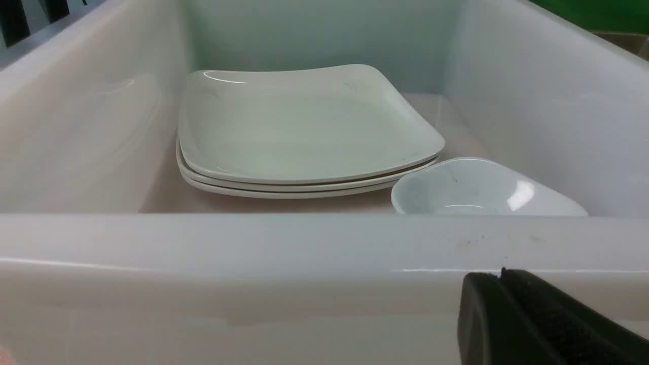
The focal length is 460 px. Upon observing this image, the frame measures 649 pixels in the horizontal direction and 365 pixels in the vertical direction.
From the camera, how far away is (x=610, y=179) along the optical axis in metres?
0.32

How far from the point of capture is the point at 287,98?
20.73 inches

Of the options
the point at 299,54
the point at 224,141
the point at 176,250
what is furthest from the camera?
the point at 299,54

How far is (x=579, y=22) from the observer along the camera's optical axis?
0.61 metres

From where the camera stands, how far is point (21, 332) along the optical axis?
151 mm

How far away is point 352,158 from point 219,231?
286 millimetres

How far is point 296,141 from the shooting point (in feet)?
1.48

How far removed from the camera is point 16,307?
0.14 m

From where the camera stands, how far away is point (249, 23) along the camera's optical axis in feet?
1.85

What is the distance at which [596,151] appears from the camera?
0.33 meters

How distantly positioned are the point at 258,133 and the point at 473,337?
381mm

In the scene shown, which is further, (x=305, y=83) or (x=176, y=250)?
(x=305, y=83)

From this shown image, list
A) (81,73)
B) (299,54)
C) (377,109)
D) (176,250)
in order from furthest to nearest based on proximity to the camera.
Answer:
1. (299,54)
2. (377,109)
3. (81,73)
4. (176,250)

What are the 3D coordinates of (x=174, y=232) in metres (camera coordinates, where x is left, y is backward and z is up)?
(0.047, -0.142, -0.014)

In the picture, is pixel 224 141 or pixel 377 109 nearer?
pixel 224 141

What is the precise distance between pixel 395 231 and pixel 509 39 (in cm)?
38.9

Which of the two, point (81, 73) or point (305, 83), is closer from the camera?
point (81, 73)

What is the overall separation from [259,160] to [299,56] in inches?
9.01

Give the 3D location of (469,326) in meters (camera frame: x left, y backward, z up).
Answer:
(-0.034, -0.109, -0.033)

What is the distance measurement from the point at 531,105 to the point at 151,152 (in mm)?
344

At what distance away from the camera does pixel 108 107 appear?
328mm

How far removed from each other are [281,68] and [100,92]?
308mm

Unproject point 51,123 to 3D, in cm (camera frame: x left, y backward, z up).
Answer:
(15.2, -25.5, 3.6)
